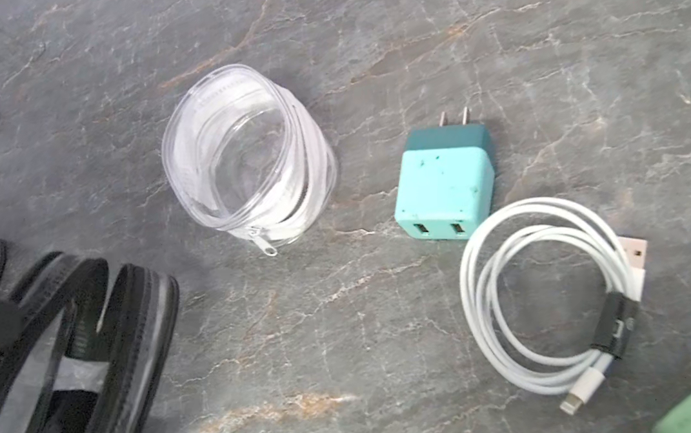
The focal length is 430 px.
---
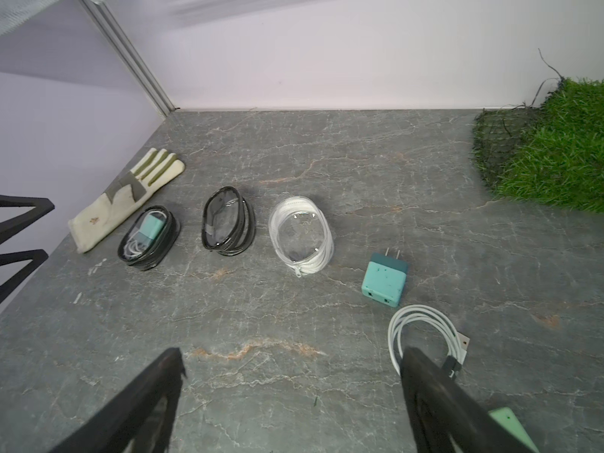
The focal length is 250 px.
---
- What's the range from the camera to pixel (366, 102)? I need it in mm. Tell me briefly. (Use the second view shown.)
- Looks like 500 mm.
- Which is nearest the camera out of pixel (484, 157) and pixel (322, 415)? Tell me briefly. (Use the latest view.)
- The nearer one is pixel (322, 415).
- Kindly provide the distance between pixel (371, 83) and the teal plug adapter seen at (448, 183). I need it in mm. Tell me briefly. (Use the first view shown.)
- Straight line: 112 mm.
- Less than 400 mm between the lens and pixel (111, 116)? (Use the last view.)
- no
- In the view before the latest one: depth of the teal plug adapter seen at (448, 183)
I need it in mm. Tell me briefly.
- Around 193 mm.
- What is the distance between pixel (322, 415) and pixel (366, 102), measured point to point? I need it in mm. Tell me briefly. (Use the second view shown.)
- Looks like 482 mm.
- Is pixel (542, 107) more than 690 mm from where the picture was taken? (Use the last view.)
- no
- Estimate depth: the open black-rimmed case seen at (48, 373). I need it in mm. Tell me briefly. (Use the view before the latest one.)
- Somewhere near 196 mm.
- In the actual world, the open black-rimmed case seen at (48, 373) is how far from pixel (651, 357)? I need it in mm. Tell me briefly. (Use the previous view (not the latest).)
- It comes to 237 mm.
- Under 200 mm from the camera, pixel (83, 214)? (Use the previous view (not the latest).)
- no
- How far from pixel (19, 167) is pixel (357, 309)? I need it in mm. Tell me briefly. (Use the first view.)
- About 355 mm, straight-line.
